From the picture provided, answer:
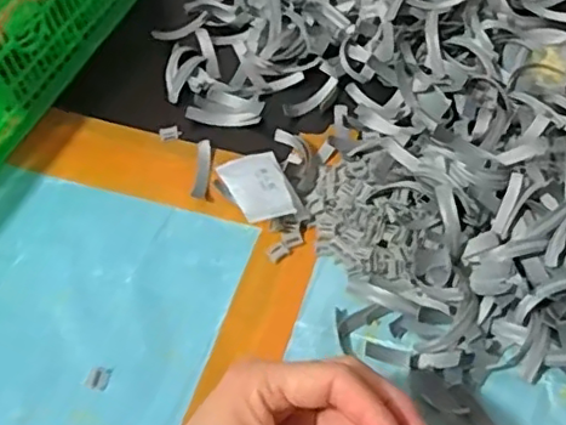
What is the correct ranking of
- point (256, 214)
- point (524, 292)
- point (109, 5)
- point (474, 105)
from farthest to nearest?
point (109, 5)
point (474, 105)
point (256, 214)
point (524, 292)

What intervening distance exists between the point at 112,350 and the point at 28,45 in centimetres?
24.4

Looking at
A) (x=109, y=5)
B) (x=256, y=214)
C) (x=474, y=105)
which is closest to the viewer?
(x=256, y=214)

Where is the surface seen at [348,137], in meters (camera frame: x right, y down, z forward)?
(0.048, -0.053, 0.481)

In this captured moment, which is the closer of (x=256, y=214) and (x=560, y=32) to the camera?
(x=256, y=214)

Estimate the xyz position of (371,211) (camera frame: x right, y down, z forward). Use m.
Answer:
(0.058, 0.000, 0.433)

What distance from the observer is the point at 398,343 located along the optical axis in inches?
15.47

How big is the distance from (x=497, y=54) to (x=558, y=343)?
233mm

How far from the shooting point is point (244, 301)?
426 mm

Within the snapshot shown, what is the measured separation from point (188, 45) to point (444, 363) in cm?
33.1

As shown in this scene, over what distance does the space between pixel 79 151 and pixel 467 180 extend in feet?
0.924

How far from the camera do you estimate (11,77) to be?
51.9 centimetres

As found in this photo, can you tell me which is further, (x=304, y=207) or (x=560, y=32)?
(x=560, y=32)

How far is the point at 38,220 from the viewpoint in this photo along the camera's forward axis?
48.1 cm

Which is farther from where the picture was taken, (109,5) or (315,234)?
(109,5)

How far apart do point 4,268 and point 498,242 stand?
314 millimetres

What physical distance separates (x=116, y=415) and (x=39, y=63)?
0.282 m

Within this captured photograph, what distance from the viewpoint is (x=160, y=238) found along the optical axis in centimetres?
45.9

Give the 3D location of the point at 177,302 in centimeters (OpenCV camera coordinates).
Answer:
(-6.3, 5.5, 43.0)

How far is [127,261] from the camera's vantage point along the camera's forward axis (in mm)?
453

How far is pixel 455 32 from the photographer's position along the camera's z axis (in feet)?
1.684

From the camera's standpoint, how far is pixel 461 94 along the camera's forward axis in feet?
1.594

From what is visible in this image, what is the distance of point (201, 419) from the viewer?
30.7 centimetres
